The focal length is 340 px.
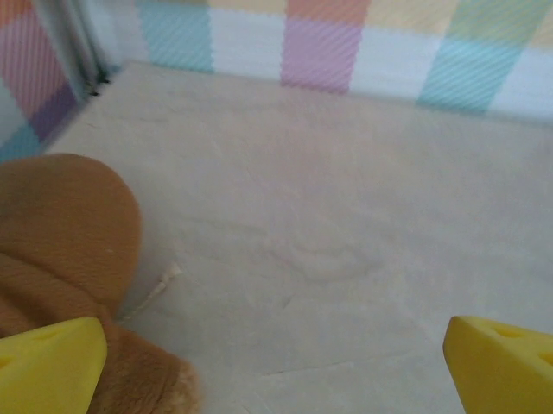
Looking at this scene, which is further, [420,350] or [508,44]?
[508,44]

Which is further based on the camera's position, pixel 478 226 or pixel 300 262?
pixel 478 226

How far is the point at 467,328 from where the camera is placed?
0.083 m

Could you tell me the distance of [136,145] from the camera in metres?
0.346

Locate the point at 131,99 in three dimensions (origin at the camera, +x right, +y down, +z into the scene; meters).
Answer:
(-0.163, -0.127, 0.394)

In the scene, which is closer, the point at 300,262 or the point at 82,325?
the point at 82,325

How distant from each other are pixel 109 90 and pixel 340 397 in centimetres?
40.2

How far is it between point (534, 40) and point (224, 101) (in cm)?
33.8

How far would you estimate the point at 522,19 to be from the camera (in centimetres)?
34.0

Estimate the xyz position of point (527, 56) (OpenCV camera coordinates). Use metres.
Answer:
(0.278, -0.165, 0.364)

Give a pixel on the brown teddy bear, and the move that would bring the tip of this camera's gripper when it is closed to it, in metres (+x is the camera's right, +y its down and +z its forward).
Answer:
(60, 233), offset (-0.105, -0.023, 0.073)

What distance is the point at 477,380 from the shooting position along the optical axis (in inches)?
3.14

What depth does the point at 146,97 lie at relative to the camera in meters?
0.399

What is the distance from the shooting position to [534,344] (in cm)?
7.1

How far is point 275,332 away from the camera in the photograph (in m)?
0.234

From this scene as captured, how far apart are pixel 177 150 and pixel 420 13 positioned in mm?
288

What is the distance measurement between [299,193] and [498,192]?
0.198 meters

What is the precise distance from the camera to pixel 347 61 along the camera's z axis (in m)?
0.398
